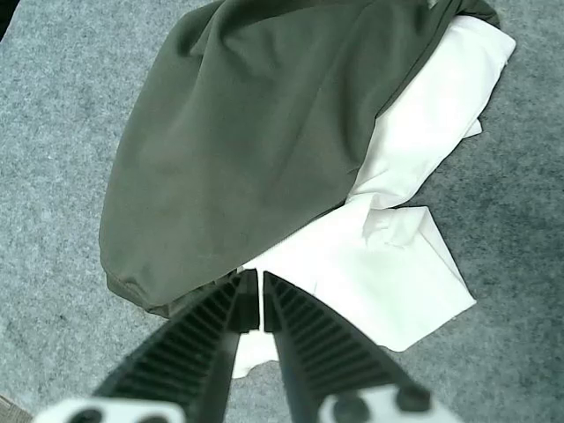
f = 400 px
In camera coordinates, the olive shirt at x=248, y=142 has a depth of 236 mm.
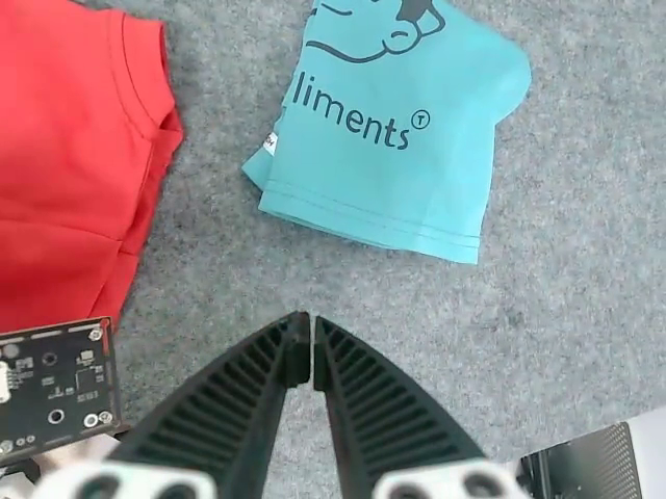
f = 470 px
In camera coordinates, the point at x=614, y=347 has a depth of 379 mm.
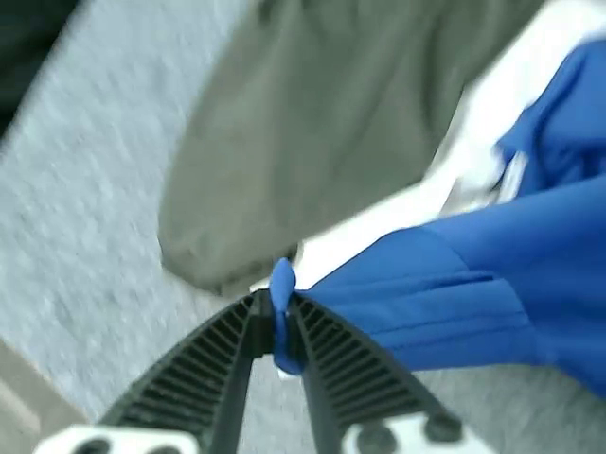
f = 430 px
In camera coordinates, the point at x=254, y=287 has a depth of 265 mm.
